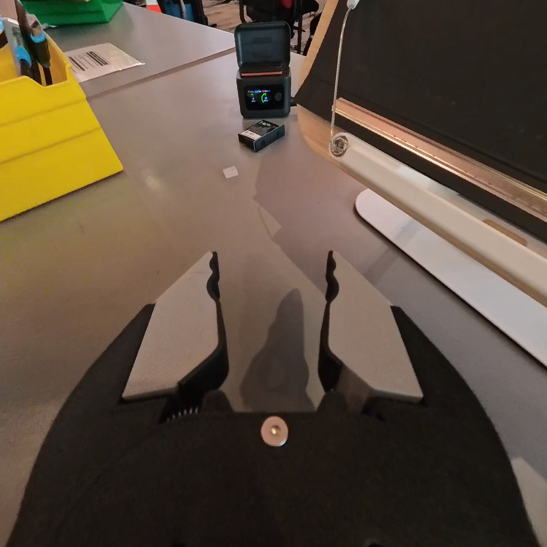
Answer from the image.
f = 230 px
- Which of point x=281, y=163 and point x=413, y=160 is the camera farther from?
- That would be point x=281, y=163.
- What's farther from the viewpoint: point x=413, y=225 or point x=150, y=163?
- Point x=150, y=163, it's more distant.
- Please report the distance between the lens and point x=165, y=62.
- Roughly 49.3 cm from the viewpoint.
- So how far away from us is point x=127, y=275 in this picture?
- 20.8 cm.
- Estimate the distance between the camera and point x=352, y=353.
- Close to 7.2 cm.
